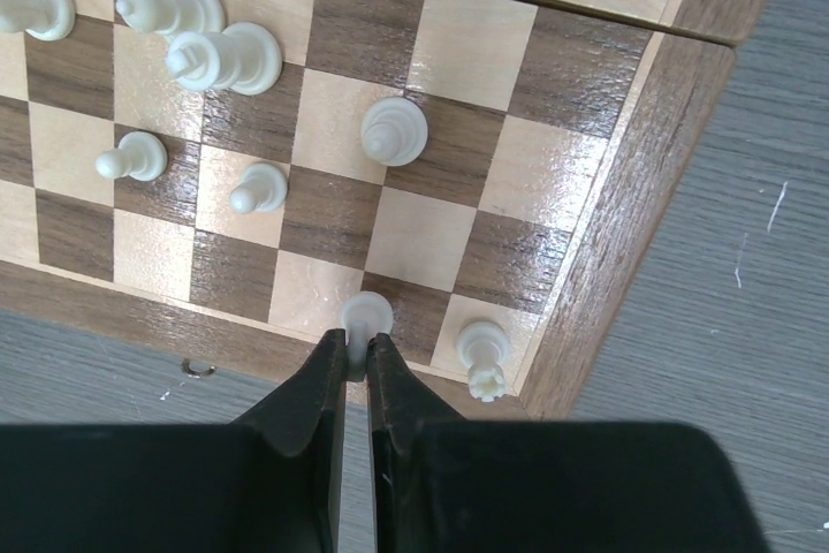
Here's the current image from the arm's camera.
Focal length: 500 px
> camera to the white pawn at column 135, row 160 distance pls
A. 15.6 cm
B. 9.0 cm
A.
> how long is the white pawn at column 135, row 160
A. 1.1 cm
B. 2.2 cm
B.
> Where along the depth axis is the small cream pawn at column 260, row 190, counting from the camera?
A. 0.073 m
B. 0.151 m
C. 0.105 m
B.
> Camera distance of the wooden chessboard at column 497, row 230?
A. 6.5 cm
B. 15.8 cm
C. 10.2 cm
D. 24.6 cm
B.
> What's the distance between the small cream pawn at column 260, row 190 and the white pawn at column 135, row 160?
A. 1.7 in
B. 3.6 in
A.
